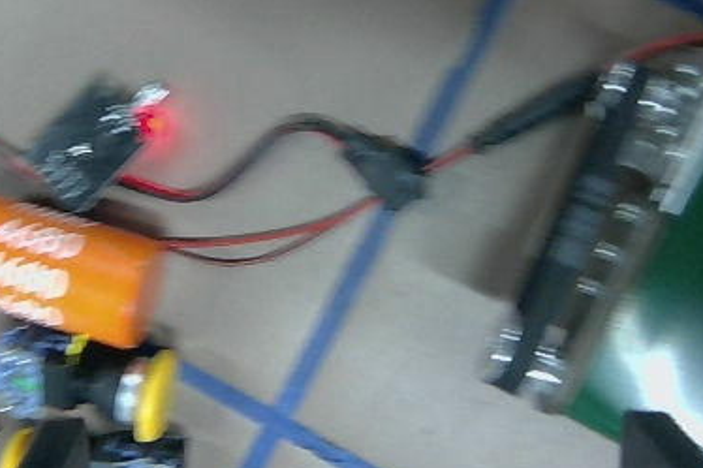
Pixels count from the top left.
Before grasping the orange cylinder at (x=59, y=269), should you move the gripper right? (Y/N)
N

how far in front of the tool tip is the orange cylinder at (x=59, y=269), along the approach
Around 186 millimeters

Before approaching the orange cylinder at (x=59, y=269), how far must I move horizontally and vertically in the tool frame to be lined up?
101 millimeters left, 21 millimeters down

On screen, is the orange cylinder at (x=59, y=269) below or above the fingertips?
Above

